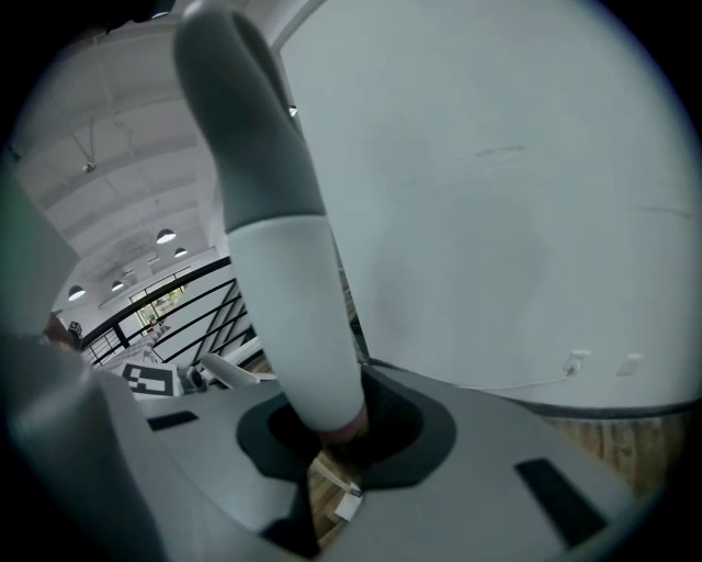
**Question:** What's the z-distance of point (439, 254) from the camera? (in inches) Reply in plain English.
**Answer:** The distance between the camera and point (439, 254) comes out to 20.5 in.

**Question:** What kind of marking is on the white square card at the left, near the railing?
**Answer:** A black-and-white blocky marker pattern

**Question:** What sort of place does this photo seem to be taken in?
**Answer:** It is indoors, in a large room with a high ceiling, hanging lamps and a wood-look floor.

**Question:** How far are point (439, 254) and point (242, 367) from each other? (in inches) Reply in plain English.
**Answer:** As the crow flies, point (439, 254) to point (242, 367) is 74.3 in.

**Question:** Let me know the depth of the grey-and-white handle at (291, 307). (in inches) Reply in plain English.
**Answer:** In camera coordinates, the grey-and-white handle at (291, 307) has a depth of 2.3 in.

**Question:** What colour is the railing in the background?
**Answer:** The railing is black.

